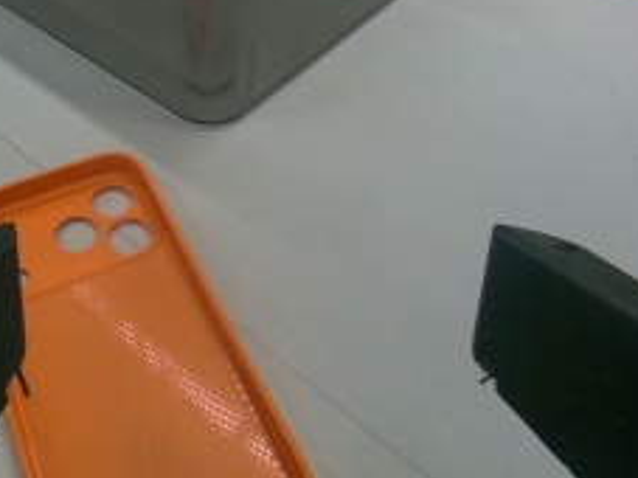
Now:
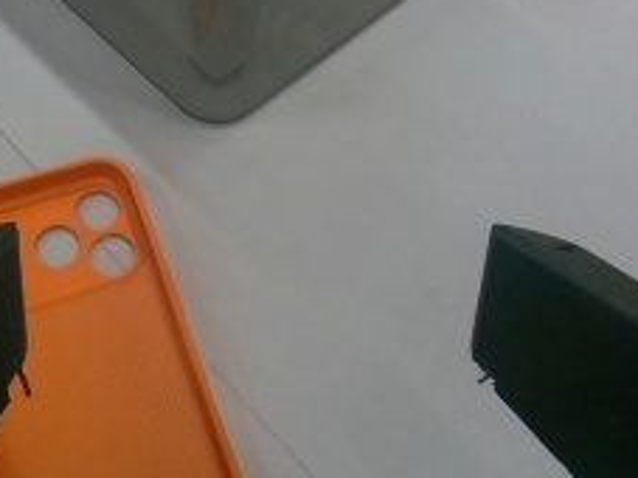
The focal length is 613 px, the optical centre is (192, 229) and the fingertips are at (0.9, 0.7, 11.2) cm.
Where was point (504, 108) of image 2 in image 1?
[472, 96]
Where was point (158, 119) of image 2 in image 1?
[157, 125]
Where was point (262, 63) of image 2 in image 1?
[249, 76]
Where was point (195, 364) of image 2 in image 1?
[223, 322]
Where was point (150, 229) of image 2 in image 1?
[166, 212]
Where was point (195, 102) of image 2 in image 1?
[191, 109]
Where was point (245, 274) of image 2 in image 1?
[257, 244]
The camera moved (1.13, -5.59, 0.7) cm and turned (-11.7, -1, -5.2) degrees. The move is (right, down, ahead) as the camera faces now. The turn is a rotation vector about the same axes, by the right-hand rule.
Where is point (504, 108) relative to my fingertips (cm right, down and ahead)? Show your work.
Same point in image 1: (472, 96)
Lens distortion: small
Corrected for the turn = (472, 96) rotated by (11.7, 1, 5.2) degrees = (521, -15)
Parallax in y = -15 − 108 = -123 px
Pixels from centre = -15 − 229 = -244 px
Depth = (focal length × move down − pixels from centre × move ahead) / parallax = (613 × (-5.59) − (-244) × 0.7) / (-123) = (-3426.67 − (-170.8)) / (-123) = -3255.87 / (-123) = 26.5 cm
Right of the camera = (x − centre x) × depth / focal length = (504 − 192) × 26.5 / 613 = 13.5 cm
Down from the camera = (y − centre y) × depth / focal length = (108 − 229) × 26.5 / 613 = -5.2 cm
From the fingertips = (right, down, depth) − fingertips = (13.5, -5.2, 26.5) − (0.9, 0.7, 11.2) = (12.6, -5.9, 15.3) cm
Would the fingertips close on that exact spot? no
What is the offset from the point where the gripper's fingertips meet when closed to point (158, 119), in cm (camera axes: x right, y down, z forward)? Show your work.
Same point in image 1: (157, 125)
Lens distortion: small
Corrected for the turn = (157, 125) rotated by (11.7, 1, 5.2) degrees = (182, -13)
Parallax in y = -13 − 119 = -132 px
Pixels from centre = -13 − 229 = -242 px
Depth = (focal length × move down − pixels from centre × move ahead) / parallax = (613 × (-5.59) − (-242) × 0.7) / (-132) = (-3426.67 − (-169.4)) / (-132) = -3257.27 / (-132) = 24.7 cm
Right of the camera = (x − centre x) × depth / focal length = (158 − 192) × 24.7 / 613 = -1.4 cm
Down from the camera = (y − centre y) × depth / focal length = (119 − 229) × 24.7 / 613 = -4.4 cm
From the fingertips = (right, down, depth) − fingertips = (-1.4, -4.4, 24.7) − (0.9, 0.7, 11.2) = (-2.3, -5.1, 13.5) cm
Would the fingertips close on that exact spot? no
